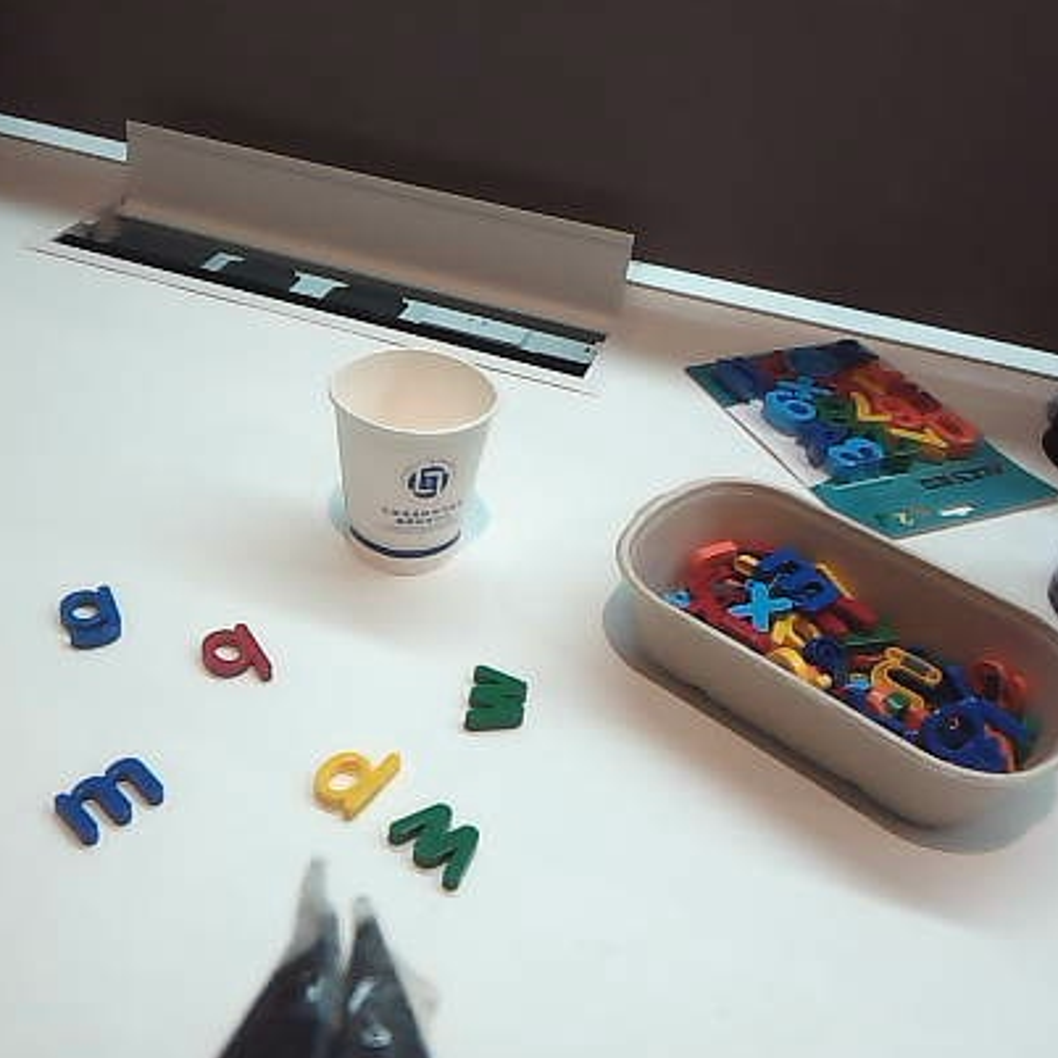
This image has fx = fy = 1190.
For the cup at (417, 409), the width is 6.0 centimetres.
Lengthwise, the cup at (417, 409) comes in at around 10.2 centimetres.
